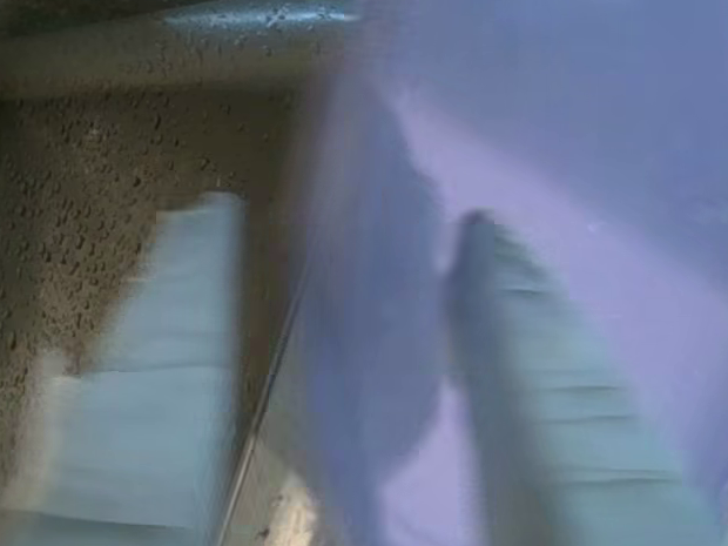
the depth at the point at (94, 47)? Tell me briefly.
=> Around 21.9 centimetres.
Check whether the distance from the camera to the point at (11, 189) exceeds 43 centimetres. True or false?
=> False.
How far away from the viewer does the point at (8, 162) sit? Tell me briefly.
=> Somewhere near 25.7 centimetres.
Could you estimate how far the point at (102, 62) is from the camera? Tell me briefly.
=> Depth: 21.9 centimetres.
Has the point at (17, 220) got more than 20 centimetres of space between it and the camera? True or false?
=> True.
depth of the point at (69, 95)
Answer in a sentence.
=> The camera is 23.4 centimetres from the point at (69, 95).
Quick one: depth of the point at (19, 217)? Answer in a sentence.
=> The camera is 24.6 centimetres from the point at (19, 217).
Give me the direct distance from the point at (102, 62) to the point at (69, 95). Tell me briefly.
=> Straight line: 2.3 centimetres.
